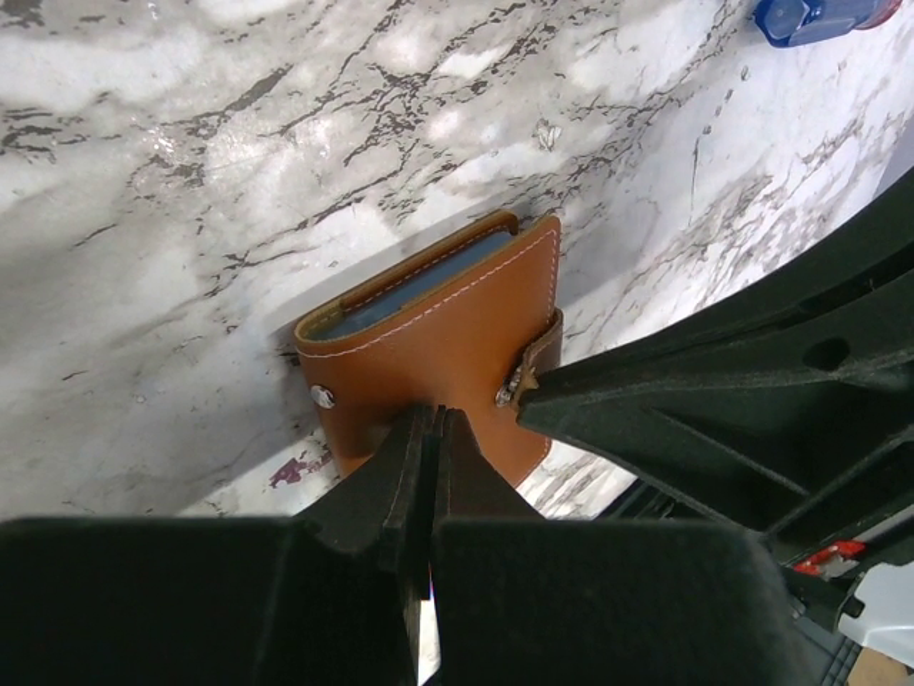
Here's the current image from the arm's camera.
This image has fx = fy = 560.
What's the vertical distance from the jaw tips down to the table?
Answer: I'd estimate 19 mm.
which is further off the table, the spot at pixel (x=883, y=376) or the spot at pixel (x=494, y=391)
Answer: It's the spot at pixel (x=883, y=376).
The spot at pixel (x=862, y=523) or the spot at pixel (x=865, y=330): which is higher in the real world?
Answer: The spot at pixel (x=862, y=523) is higher.
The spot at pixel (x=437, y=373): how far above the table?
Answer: Its height is 15 mm.
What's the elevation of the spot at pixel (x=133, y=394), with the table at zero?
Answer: It's 0 mm up.
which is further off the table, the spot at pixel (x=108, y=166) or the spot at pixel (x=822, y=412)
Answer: The spot at pixel (x=822, y=412) is higher.
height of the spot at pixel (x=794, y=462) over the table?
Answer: Its height is 90 mm.
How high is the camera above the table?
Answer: It's 100 mm up.
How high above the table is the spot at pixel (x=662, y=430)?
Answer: It's 58 mm up.
